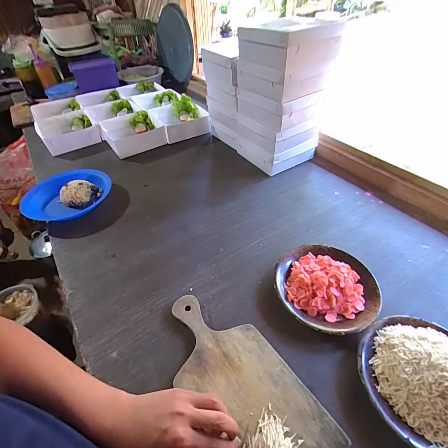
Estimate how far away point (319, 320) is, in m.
0.474
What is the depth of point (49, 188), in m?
0.718
